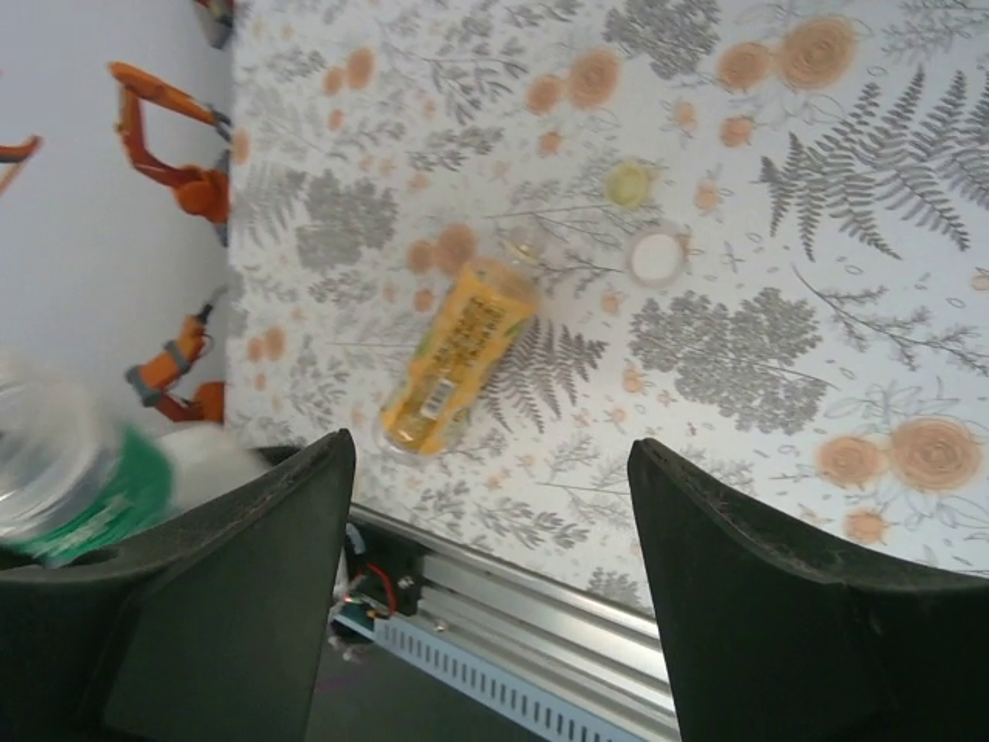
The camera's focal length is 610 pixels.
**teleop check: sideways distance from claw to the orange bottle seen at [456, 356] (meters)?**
I'd say 0.030 meters left.

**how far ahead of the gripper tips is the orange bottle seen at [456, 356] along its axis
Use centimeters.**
Around 21.8 centimeters forward.

